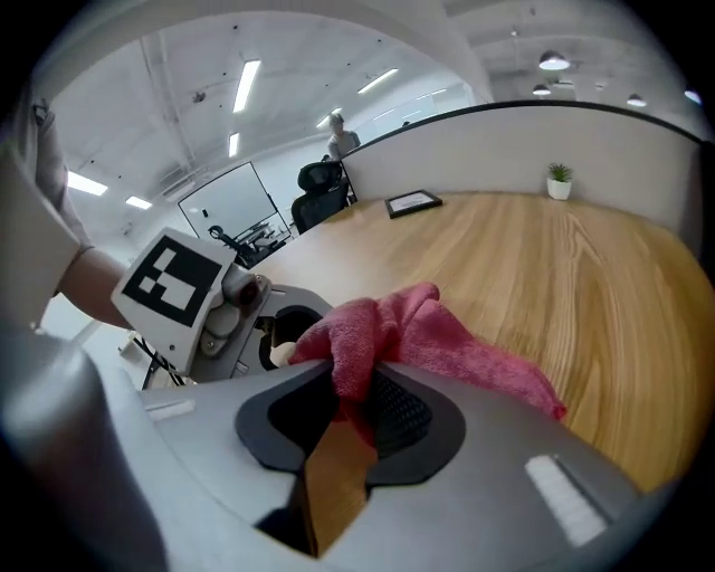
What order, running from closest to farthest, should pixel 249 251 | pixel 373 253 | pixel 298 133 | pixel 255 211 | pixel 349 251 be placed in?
pixel 373 253, pixel 349 251, pixel 249 251, pixel 255 211, pixel 298 133

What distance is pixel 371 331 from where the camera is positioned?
10.5 centimetres

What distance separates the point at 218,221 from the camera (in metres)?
1.917

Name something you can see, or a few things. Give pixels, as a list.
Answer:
- cloth (469, 348)

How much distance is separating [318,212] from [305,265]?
599 mm

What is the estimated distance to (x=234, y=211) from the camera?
6.595 feet

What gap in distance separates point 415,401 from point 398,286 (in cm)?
18.0

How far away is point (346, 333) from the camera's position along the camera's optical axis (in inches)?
3.97

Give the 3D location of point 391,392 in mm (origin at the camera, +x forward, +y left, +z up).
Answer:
(76, -18, -59)

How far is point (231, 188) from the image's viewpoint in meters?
1.901

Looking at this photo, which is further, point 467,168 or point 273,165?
point 273,165

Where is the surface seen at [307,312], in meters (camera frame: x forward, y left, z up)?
(0.158, 0.047, -0.032)

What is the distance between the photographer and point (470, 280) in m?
0.188

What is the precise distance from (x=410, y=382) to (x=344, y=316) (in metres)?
0.058

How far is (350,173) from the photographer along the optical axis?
0.770 meters

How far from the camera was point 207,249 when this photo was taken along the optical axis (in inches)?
3.98

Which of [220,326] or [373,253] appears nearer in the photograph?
[220,326]

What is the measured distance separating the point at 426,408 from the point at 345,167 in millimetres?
942
